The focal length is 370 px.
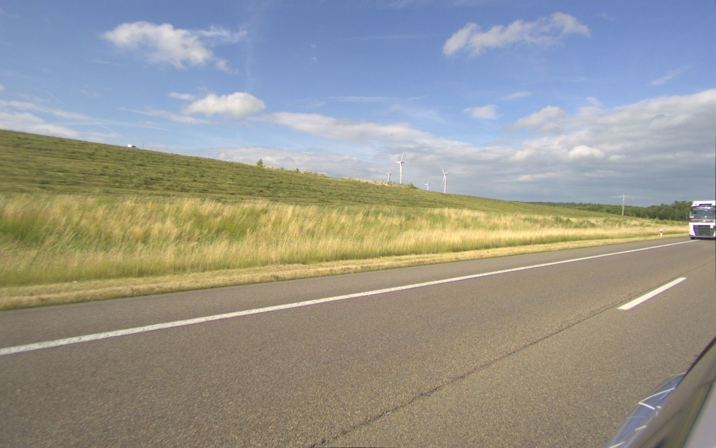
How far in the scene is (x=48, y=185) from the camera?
1050 inches

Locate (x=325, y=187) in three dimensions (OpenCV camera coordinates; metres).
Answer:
(-4.31, -4.75, 57.61)

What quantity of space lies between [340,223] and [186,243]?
1275cm

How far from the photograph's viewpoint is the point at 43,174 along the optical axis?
2930 centimetres

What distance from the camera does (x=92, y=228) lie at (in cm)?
1626

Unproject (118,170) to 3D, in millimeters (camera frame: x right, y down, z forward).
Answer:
(-24374, -4933, 38458)

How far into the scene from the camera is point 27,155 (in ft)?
126

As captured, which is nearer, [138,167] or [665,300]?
[665,300]

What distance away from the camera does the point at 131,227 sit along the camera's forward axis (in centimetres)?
1678

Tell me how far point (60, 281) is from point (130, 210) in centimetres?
1246

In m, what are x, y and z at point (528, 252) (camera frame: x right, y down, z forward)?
(8.99, 1.60, 18.91)

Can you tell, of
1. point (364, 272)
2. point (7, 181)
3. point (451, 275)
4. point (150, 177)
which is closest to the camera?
point (451, 275)

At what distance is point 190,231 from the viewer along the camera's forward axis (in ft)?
63.5

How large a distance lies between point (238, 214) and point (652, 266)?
2218cm

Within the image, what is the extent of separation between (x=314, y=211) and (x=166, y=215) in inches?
496

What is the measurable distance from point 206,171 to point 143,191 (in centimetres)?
2190

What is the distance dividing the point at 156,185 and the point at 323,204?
1590cm

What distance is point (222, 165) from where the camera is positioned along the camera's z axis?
64.8 metres

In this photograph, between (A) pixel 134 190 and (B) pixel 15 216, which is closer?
(B) pixel 15 216

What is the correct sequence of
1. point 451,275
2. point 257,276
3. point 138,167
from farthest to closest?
point 138,167, point 451,275, point 257,276

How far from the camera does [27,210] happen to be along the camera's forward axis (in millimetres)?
16370

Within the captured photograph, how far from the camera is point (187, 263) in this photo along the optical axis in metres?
11.5

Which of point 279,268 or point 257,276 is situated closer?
point 257,276
